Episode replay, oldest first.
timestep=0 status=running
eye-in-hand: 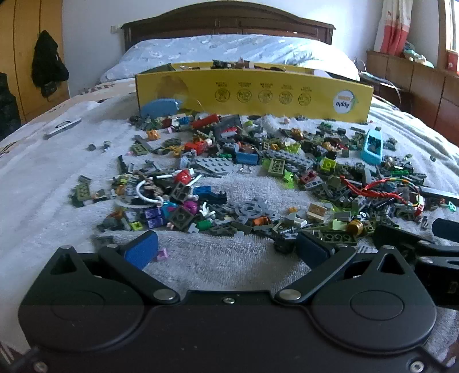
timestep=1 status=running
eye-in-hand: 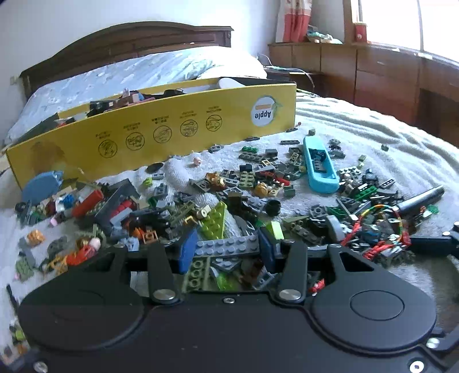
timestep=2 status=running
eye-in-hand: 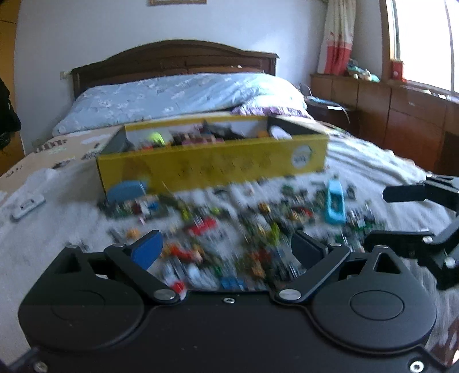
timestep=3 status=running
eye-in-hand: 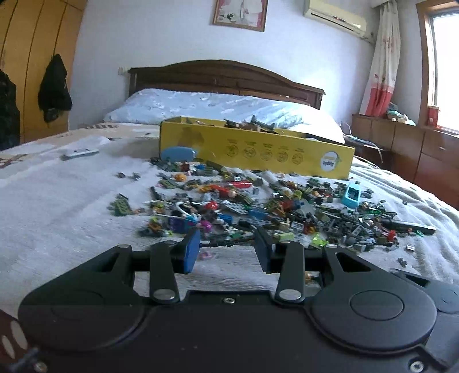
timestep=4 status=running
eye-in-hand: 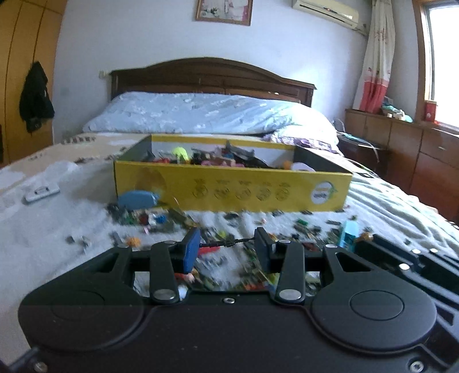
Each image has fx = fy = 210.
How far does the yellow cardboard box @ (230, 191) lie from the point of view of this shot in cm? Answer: 40.0cm
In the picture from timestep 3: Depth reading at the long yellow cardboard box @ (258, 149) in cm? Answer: 48.5cm
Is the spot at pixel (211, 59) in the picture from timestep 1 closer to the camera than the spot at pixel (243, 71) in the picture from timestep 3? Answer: yes
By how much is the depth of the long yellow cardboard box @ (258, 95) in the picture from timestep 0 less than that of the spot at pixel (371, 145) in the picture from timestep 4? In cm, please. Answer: 103.2cm
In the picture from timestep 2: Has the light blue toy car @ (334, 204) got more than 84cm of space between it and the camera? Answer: no
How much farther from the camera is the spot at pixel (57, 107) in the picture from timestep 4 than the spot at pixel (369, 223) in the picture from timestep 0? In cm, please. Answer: 171.0cm
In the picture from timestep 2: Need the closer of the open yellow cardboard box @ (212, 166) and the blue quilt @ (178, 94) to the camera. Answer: the open yellow cardboard box
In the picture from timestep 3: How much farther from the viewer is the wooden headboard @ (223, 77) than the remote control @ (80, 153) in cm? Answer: 159.4cm
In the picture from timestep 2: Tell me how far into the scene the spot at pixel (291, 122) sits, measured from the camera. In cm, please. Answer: 61.0cm
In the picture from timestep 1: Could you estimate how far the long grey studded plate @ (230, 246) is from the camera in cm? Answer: 14.3cm
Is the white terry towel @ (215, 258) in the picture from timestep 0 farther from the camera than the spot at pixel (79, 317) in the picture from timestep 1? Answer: yes
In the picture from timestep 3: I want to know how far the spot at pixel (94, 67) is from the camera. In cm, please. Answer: 193.3cm
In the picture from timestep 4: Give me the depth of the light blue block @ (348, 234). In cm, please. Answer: 33.6cm
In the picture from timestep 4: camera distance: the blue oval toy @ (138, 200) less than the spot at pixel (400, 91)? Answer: yes
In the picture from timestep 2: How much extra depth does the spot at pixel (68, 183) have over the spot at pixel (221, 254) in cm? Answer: 18.2cm
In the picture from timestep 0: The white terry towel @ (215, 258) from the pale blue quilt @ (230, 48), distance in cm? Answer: 160.0cm
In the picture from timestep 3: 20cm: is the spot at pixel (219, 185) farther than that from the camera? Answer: yes
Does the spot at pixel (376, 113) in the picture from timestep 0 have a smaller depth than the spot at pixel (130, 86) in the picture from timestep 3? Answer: yes
